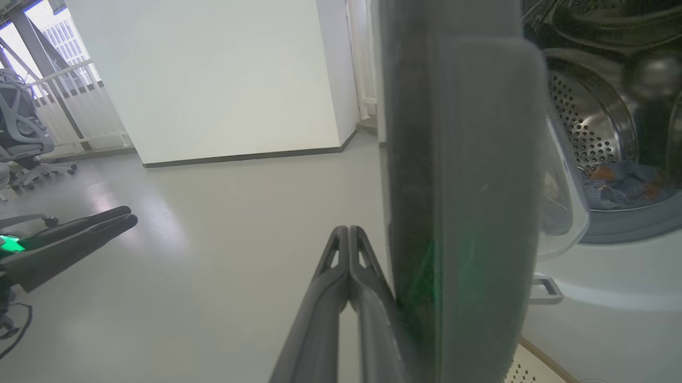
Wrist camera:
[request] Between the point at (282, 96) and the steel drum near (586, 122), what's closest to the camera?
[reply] the steel drum near (586, 122)
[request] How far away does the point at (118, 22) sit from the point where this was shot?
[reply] 1.78 m
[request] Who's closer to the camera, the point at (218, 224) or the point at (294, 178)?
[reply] the point at (218, 224)
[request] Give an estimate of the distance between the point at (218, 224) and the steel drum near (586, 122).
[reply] 1.33 m
